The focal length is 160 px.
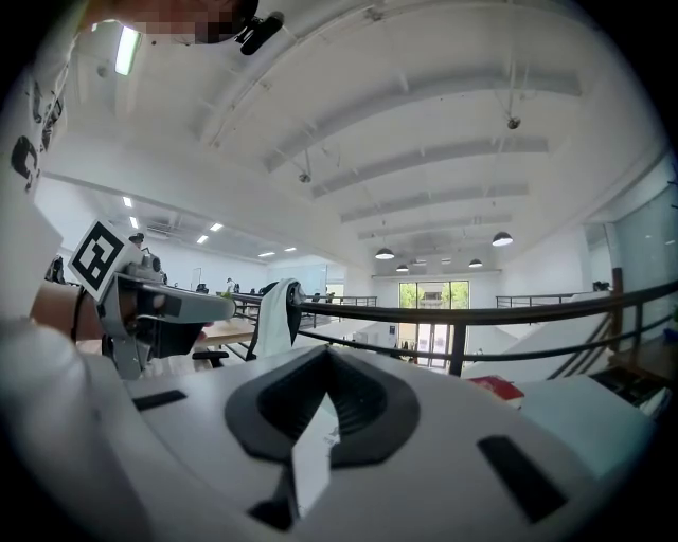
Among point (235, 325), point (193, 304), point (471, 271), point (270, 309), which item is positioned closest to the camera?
point (193, 304)

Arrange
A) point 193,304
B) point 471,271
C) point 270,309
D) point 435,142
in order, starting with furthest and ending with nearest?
point 471,271 → point 435,142 → point 270,309 → point 193,304

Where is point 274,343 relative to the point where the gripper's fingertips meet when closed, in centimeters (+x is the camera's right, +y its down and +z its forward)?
(-30.2, 33.4, 65.5)

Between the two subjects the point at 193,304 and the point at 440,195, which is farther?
the point at 440,195

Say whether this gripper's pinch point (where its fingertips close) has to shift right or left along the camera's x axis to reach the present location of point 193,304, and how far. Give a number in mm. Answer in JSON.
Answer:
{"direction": "left", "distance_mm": 134}

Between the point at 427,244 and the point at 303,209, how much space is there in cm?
459.6

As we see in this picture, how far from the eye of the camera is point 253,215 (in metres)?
2.893

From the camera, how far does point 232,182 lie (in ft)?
8.260

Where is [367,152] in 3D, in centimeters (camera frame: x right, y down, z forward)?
(63.9, -228.4, 271.5)

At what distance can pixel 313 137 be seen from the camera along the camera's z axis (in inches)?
86.56

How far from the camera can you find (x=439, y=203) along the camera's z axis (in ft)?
12.103

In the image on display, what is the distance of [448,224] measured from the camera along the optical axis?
434.5cm

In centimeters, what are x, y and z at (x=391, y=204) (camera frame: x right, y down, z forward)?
(161.5, -182.8, 423.3)

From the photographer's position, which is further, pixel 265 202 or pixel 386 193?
pixel 386 193

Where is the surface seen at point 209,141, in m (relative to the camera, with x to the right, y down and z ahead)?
(-2.052, -2.098, 1.792)

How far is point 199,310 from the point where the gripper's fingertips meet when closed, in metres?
0.135

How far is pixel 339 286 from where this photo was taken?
5371 mm

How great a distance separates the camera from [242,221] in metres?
2.704

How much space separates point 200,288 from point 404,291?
21.626 feet

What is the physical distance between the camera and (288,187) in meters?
3.381

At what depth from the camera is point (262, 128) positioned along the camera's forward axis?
6.396 feet

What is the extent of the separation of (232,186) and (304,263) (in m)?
3.521

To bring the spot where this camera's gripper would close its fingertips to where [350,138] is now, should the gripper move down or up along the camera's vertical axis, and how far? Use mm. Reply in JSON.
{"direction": "up", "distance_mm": 2366}

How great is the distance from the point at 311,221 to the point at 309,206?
1.344 feet

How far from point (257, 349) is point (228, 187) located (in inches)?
117.07

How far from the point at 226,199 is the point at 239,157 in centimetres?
89.0

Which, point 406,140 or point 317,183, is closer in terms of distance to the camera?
point 406,140
